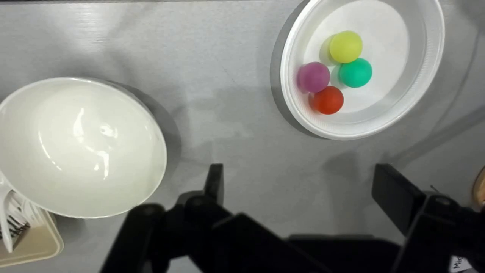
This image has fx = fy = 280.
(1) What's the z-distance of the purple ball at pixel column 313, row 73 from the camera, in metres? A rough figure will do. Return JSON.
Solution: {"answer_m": 0.35}
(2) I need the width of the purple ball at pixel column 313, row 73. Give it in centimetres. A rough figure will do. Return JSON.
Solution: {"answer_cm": 4}
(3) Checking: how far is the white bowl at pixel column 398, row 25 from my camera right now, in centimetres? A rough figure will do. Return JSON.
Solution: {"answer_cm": 37}
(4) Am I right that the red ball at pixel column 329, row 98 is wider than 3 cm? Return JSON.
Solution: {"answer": true}
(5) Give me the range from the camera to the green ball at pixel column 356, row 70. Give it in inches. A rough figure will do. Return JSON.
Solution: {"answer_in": 14}
